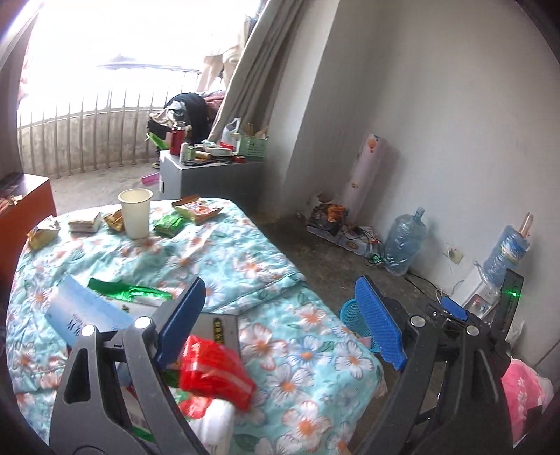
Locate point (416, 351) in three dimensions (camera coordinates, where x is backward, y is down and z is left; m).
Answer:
(-0.054, 0.045, -0.047)

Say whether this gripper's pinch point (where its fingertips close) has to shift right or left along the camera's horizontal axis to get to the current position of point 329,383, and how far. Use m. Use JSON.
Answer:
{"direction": "right", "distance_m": 0.065}

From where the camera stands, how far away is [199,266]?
0.356 meters

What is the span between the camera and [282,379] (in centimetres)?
23.1

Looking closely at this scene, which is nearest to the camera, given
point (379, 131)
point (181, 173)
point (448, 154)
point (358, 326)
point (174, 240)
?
point (174, 240)

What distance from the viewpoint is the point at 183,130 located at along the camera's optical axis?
3.403 feet

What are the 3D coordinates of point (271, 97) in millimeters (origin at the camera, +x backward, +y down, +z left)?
(-1316, -864, 68)

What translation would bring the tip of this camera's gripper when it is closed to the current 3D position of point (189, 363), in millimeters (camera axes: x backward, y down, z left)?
(-41, 110, 94)

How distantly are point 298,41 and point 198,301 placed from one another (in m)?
1.588

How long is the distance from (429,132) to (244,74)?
1.337 meters

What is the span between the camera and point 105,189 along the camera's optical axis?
128.7 cm

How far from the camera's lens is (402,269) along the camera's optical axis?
52.74 inches

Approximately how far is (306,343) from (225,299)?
0.143m

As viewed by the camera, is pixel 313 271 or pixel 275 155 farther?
pixel 275 155

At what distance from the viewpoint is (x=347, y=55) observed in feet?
3.644

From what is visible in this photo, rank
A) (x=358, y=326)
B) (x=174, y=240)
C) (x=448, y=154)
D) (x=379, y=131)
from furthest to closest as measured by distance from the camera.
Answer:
(x=379, y=131), (x=448, y=154), (x=358, y=326), (x=174, y=240)

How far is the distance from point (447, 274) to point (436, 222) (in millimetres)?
429

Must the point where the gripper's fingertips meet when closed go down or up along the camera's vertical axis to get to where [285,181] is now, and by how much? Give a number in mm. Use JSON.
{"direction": "up", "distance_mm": 304}

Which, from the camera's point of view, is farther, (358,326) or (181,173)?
(181,173)

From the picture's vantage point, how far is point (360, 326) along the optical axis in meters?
0.818

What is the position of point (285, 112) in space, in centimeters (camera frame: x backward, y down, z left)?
(-128.1, -72.1, -2.3)

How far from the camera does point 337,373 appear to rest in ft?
0.804

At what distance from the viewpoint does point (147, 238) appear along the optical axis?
14.57 inches

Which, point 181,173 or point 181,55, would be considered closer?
point 181,173

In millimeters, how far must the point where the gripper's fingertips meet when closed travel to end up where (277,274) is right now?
269

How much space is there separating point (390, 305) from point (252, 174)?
1311 millimetres

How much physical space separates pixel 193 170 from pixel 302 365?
980 millimetres
